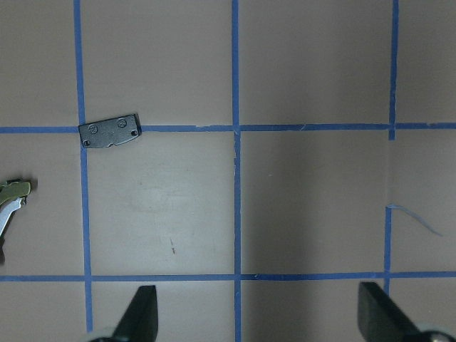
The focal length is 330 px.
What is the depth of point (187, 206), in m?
0.524
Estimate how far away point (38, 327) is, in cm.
53.9
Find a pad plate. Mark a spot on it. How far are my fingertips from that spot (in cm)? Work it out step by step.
Where the fingertips would meet: at (255, 290), depth ~ 16.0 cm
Pad plate: at (110, 133), depth ~ 50.6 cm
Forward = object depth - fingertip depth = 50.6 - 16.0 = 34.6 cm
Right of the fingertips ~ -19.5 cm
Down from the fingertips ~ -11.7 cm
Straight-line distance = sqrt(forward**2 + right**2 + down**2) = sqrt(34.6**2 + (-19.5)**2 + (-11.7)**2) = 41.4 cm
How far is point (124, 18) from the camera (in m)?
0.501
